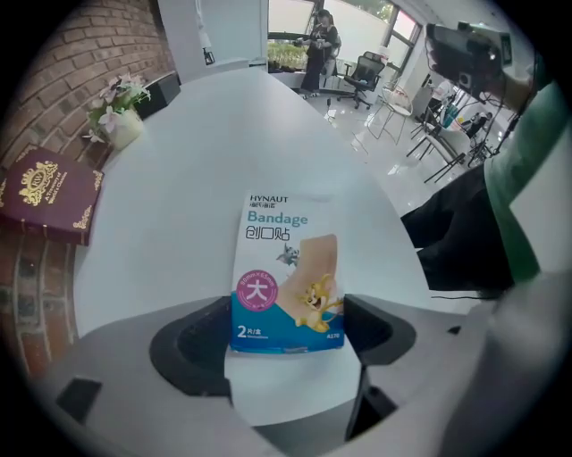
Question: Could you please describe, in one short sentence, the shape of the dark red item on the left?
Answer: It is a rectangular, box-like or book-like shape.

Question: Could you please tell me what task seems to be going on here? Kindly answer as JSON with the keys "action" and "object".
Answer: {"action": "gripping or positioning to grip", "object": "bandage packet"}

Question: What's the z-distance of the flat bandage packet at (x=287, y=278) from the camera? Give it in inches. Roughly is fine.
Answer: 3 inches

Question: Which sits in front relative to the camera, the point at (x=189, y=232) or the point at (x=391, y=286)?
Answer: the point at (x=391, y=286)

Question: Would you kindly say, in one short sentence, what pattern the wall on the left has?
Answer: The wall has a brick pattern with pale mortar lines.

